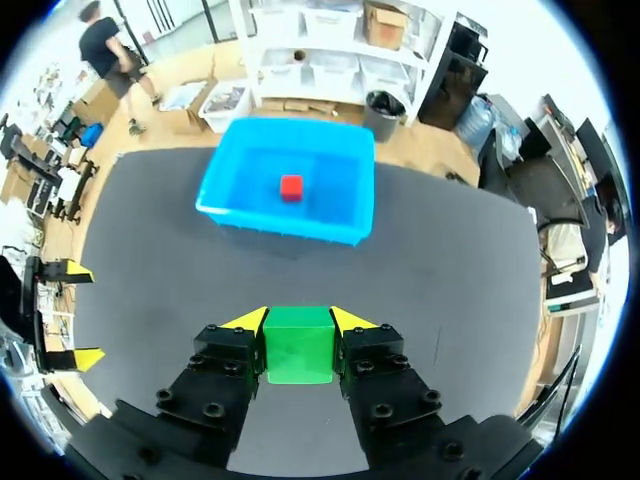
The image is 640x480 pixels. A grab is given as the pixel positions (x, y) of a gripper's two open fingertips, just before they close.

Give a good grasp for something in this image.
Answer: [[276, 193], [310, 193]]

